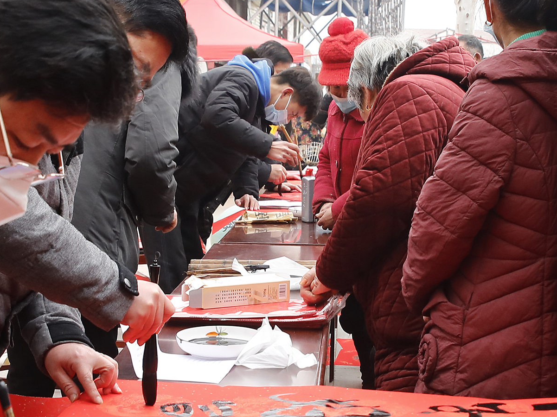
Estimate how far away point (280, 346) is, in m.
2.529
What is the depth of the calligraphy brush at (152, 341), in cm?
199.6
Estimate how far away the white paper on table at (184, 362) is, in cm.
240.0
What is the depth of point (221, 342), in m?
2.645
